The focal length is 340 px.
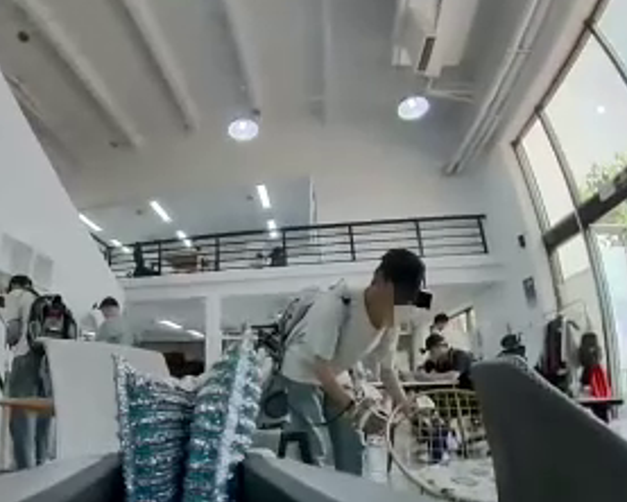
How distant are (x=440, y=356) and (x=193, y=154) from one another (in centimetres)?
554.9

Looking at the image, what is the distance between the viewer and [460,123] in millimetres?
6196

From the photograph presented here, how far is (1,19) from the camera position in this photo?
10.785ft

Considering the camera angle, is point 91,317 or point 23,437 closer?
point 23,437

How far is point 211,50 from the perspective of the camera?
5.24m

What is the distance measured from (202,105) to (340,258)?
388.4cm

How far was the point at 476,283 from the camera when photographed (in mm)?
5969

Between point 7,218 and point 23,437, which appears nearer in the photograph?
point 23,437

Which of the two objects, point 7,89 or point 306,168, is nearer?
point 7,89

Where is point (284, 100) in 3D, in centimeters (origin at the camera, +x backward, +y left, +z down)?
(-615.4, 42.9, -274.2)

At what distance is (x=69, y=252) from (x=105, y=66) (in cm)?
393.8

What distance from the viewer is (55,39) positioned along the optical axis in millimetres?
3926

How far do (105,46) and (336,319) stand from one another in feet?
19.43

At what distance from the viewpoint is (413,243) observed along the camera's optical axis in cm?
609.1

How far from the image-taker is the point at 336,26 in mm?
4899

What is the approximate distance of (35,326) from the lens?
5.007 feet

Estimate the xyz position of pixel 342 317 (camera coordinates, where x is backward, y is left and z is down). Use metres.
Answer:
(-1.486, -0.131, 0.281)

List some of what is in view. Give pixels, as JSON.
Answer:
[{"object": "silvery mesh scrubber", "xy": [182, 496]}]
